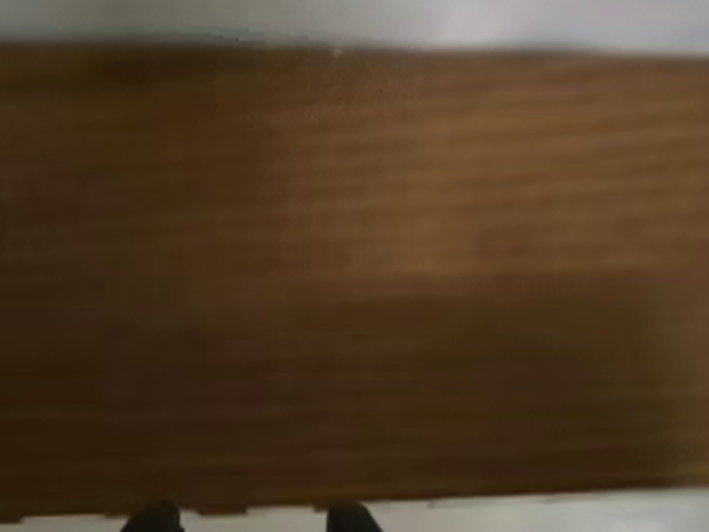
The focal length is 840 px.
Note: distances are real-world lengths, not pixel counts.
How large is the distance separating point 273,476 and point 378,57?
14.1cm

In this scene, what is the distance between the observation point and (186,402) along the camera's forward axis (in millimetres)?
238

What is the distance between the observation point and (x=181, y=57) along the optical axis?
26.9 cm

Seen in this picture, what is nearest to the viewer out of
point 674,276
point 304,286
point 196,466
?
point 196,466

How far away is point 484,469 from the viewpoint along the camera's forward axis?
9.80 inches

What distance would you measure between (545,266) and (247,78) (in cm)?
11.3

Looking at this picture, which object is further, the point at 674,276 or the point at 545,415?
the point at 674,276

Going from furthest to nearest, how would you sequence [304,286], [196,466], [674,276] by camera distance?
[674,276], [304,286], [196,466]

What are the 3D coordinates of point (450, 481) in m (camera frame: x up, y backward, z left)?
(-0.062, -0.246, -0.027)

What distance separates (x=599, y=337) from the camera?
0.881 ft

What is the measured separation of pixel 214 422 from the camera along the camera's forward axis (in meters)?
0.24

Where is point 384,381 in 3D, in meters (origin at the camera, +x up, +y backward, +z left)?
(-0.034, -0.250, -0.008)

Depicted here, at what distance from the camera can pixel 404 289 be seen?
26.0 cm

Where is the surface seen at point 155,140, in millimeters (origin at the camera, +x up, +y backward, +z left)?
(40, -259, 64)

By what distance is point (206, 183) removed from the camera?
0.847 ft

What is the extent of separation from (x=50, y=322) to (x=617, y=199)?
0.18 meters

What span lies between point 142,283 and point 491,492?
0.12m

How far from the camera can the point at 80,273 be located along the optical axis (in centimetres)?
24.3

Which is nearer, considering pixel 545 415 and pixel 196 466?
pixel 196 466

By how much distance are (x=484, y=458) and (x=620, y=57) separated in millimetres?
149

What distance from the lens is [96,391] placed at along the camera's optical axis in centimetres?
23.4

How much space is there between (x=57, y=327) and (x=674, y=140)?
0.21 m
